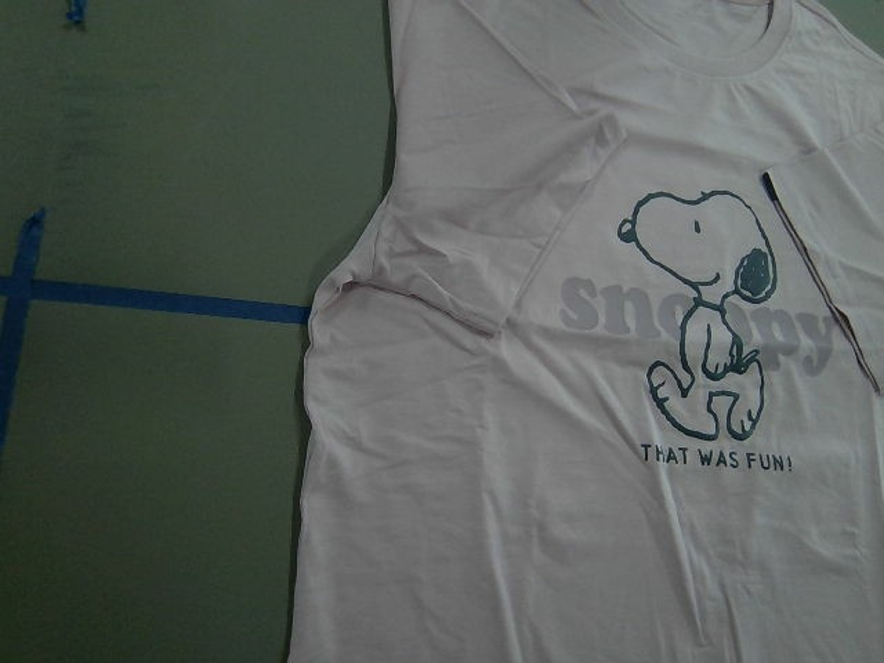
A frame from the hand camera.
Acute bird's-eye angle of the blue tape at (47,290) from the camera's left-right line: 2°
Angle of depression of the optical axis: 70°
